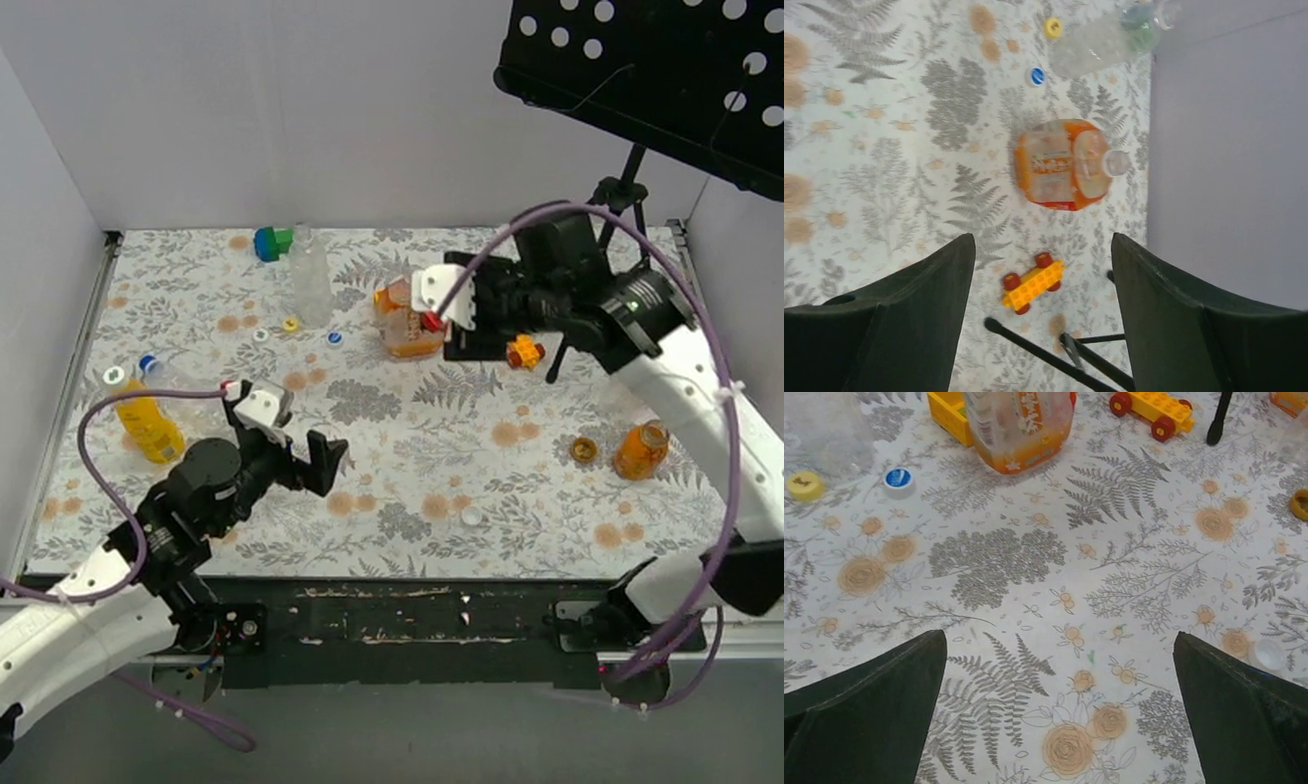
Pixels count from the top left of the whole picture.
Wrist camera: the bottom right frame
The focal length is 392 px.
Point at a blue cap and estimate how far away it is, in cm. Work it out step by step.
Position in the image: (898, 479)
Opposite edges: (897, 468), (901, 498)
Size in the image = √((901 - 897)² + (498 - 468)²) = 30 px
True size ≈ 3.0 cm
Distance from the camera = focal length · true size / size in the image = 392 · 3.0 / 30 = 39.2 cm
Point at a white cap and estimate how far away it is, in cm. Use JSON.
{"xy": [1268, 653], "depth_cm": 36.8}
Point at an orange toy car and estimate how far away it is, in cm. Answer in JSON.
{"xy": [1151, 405], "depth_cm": 47.5}
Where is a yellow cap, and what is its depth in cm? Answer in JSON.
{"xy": [805, 483], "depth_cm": 37.8}
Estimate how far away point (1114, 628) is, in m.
0.361
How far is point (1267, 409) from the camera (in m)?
0.548
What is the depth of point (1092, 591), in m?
0.376
